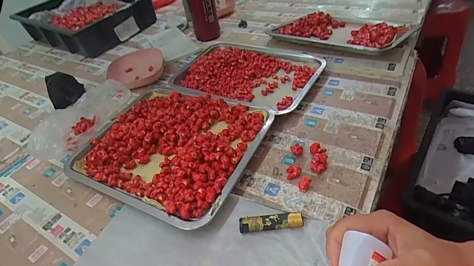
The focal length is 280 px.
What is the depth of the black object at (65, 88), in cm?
67.3
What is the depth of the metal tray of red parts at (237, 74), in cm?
65.1
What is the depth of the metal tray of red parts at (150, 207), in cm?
50.4
